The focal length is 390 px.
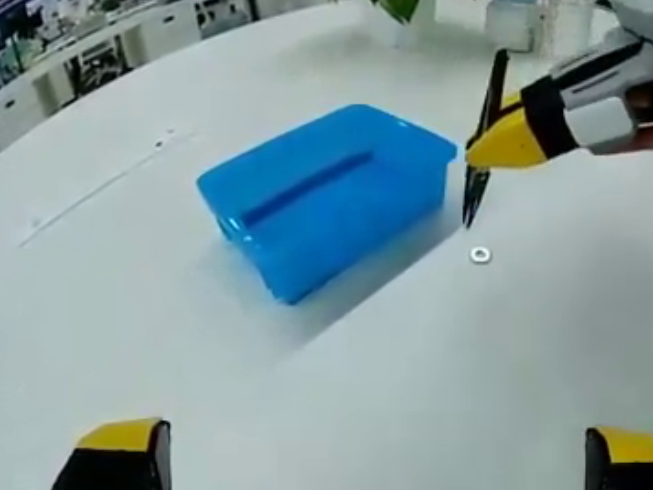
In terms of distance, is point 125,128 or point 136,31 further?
point 136,31

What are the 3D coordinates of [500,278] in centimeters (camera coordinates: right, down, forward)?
(11.9, 2.4, 24.7)

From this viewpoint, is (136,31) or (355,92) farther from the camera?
(136,31)

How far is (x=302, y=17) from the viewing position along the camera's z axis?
88.3cm

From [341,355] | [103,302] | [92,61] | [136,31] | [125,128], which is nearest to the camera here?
[341,355]

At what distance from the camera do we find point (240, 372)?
230mm

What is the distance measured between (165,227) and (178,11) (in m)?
2.280

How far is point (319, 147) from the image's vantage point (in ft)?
1.106

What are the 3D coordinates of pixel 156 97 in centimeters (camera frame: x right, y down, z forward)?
(-31.4, -25.8, 61.1)

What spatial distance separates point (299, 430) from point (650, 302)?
25.6 centimetres

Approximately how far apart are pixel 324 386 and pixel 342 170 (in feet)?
0.666

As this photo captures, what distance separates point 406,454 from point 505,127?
0.590ft

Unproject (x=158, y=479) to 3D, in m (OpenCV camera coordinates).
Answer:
(-0.046, 0.060, 0.080)

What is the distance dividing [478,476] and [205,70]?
0.749 metres

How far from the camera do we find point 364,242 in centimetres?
26.6

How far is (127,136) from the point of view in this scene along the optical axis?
51.5 cm

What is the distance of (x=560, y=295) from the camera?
227mm

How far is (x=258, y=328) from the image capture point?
0.251 metres

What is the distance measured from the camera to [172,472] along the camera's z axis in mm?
186

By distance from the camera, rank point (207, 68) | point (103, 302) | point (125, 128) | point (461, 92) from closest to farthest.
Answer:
1. point (103, 302)
2. point (461, 92)
3. point (125, 128)
4. point (207, 68)

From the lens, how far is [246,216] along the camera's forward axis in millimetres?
316

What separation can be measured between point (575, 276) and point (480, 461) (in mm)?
151

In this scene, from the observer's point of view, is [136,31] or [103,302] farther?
[136,31]
